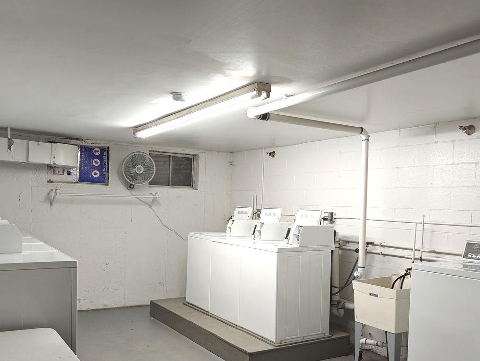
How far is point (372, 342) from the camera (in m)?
4.294
